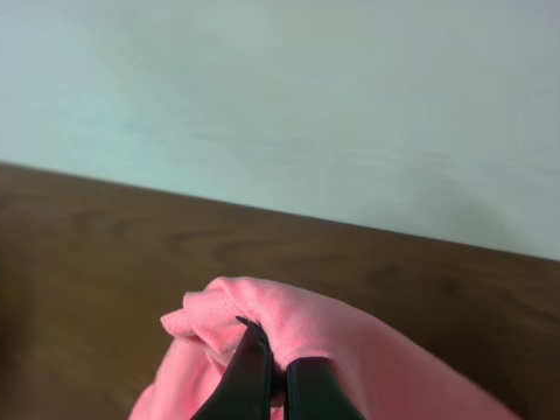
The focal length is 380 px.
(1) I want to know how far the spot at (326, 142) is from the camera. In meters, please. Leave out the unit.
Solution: 0.518
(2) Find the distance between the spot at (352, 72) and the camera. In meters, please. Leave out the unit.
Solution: 0.437
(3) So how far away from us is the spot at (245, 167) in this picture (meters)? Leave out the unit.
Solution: 0.601
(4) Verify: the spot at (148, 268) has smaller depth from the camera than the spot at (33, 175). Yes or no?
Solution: yes
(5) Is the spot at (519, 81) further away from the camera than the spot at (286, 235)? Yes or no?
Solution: no
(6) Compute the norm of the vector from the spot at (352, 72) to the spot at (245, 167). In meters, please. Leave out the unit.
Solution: 0.234
